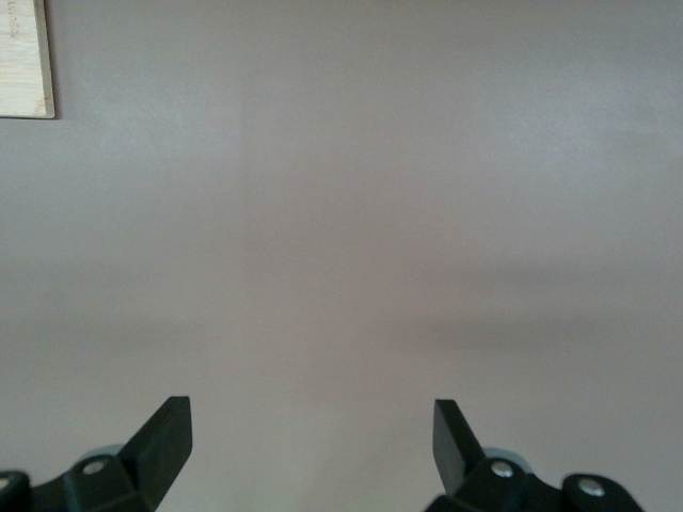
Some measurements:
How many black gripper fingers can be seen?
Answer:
There are two black gripper fingers.
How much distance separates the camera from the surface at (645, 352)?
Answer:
That's 0.588 m.
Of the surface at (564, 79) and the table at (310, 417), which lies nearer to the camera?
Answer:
The closer one is the surface at (564, 79).
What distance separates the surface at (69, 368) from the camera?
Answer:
Maybe 0.587 m.
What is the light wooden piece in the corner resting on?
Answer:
A plain, pale grey surface
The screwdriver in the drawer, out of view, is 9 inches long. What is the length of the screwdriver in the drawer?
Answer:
The screwdriver is 9 inches long.
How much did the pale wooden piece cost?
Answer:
The photo can't show what the wooden piece cost, so I can't tell.
